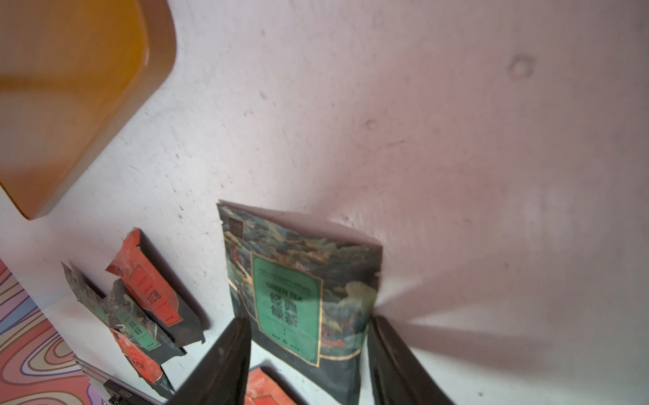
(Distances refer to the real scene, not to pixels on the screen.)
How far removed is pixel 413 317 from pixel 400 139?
0.064 metres

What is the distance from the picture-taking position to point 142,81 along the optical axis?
0.088 metres

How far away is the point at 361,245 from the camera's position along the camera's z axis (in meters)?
0.083

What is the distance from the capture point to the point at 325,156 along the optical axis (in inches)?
3.02

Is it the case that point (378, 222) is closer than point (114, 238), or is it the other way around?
point (378, 222)

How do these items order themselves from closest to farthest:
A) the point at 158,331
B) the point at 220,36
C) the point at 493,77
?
the point at 493,77
the point at 220,36
the point at 158,331

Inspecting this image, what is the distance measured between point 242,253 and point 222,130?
0.055 metres

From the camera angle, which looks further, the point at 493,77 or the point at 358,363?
the point at 358,363

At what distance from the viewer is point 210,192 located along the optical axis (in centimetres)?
10.8

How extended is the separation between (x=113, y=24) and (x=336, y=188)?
3.83 inches

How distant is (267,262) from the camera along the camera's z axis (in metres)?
0.106

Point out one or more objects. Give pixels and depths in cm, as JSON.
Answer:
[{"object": "green tea bag", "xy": [291, 280], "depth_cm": 10.2}]

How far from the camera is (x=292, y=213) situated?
0.093 metres

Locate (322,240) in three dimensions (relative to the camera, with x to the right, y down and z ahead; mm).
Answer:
(4, 14, 88)

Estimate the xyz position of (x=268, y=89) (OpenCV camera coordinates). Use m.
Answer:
(-0.015, -0.035, 0.075)

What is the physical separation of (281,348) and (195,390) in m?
0.074

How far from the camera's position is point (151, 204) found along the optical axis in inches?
5.32

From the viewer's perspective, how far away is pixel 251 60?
7.4cm
